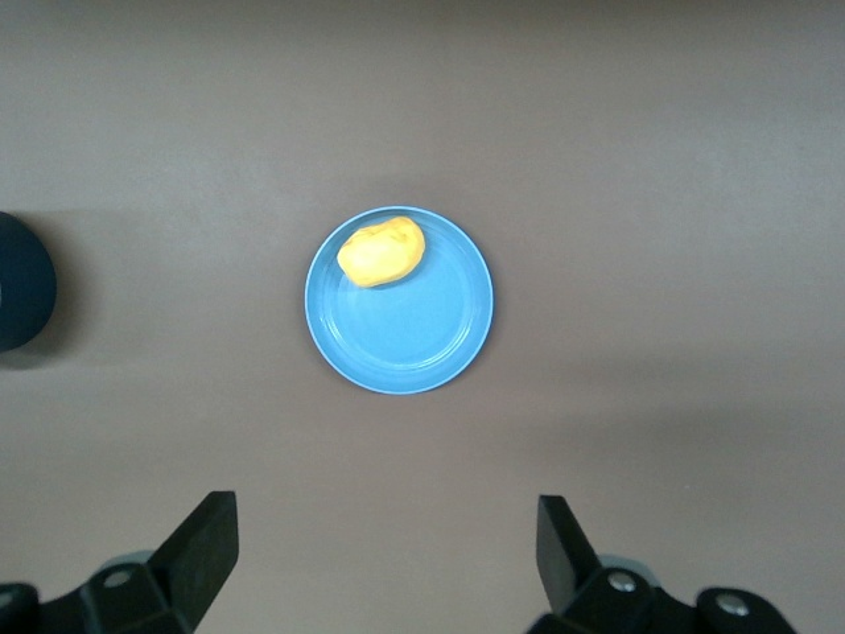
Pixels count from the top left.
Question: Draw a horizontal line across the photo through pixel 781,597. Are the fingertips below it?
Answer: No

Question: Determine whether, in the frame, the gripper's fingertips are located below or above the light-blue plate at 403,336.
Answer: Below

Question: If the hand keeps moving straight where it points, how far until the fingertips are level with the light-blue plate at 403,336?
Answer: Around 39.8 centimeters

